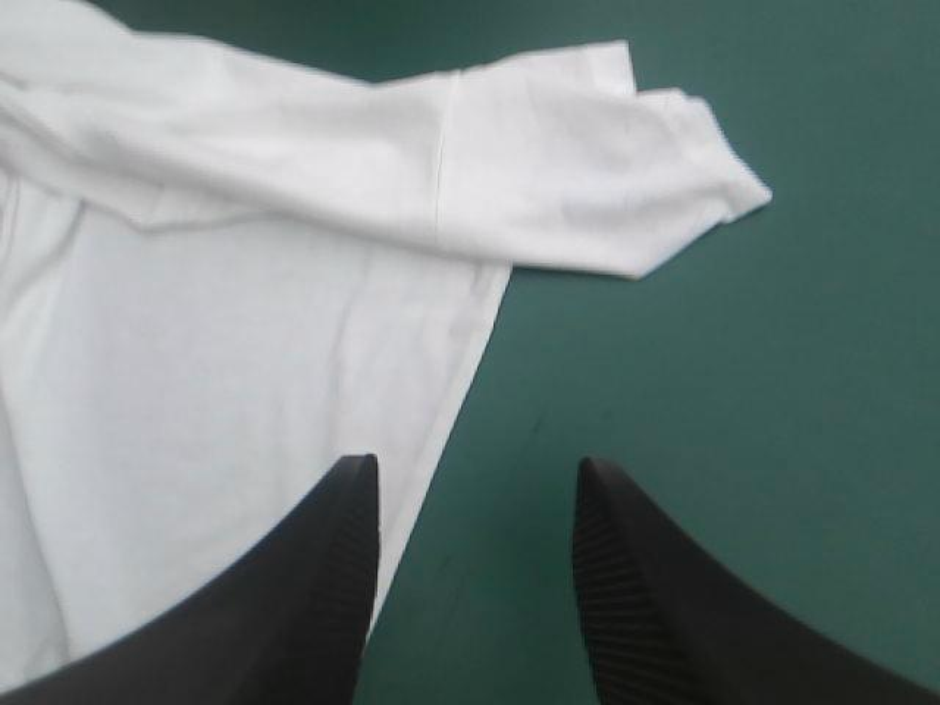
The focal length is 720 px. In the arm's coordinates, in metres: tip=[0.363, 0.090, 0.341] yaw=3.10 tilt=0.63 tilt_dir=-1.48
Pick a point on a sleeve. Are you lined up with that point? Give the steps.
Sleeve: at (588, 163)
Spot straight below the gripper: (517, 510)
Offset right in the image ~ 0.040 m
Offset up in the image ~ 0.186 m
Image right, in the arm's axes = (cos(yaw), sin(yaw)) = (cos(3.10), sin(3.10)) = (-0.999, 0.042)
Image up, in the arm's axes = (-sin(yaw), cos(yaw)) = (-0.042, -0.999)
Move = offset right * image right + offset up * image up = 0.040 * (-0.999, 0.042) + 0.186 * (-0.042, -0.999) = (-0.048, -0.184) m
Target = tip + move = (0.363, 0.090) + (-0.048, -0.184) = (0.315, -0.094) m
Distance to move = sqrt((-0.048)**2 + (-0.184)**2) = 0.190 m
Lined up (within 0.02 m)? 0.190 >= 0.02, so no
